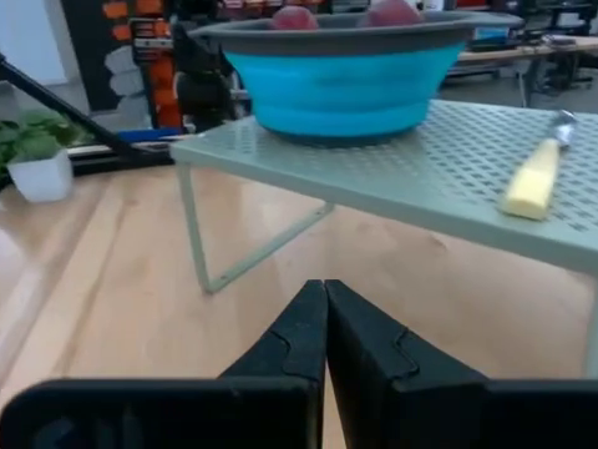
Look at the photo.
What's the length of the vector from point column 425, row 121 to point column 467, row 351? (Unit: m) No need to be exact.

0.19 m

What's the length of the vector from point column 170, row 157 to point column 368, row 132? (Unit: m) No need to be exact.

0.53 m

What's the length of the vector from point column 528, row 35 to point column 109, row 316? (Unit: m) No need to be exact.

3.03 m

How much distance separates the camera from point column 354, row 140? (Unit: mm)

289 mm

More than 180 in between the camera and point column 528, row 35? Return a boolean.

False

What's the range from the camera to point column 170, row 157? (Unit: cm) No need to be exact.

72 cm

